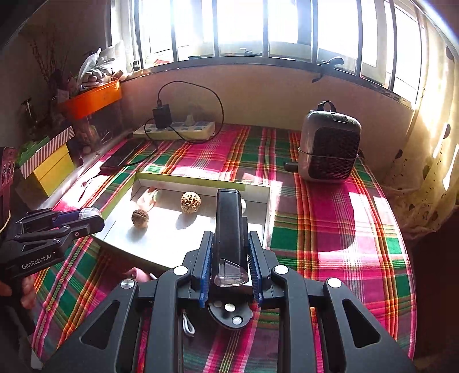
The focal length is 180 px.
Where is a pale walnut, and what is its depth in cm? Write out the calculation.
Location: (190, 201)
Endpoints: (190, 191), (190, 213)
Size in the image = 213 - 191 = 22 px
True size ≈ 3.2 cm
Depth = focal length · true size / size in the image = 180 · 3.2 / 22 = 26.2 cm
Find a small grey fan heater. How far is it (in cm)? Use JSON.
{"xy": [330, 135], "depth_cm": 24.1}
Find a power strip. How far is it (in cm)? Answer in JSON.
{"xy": [201, 130], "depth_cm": 44.3}
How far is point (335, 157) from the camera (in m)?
0.26
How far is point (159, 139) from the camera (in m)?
0.48
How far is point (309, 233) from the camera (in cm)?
23.0
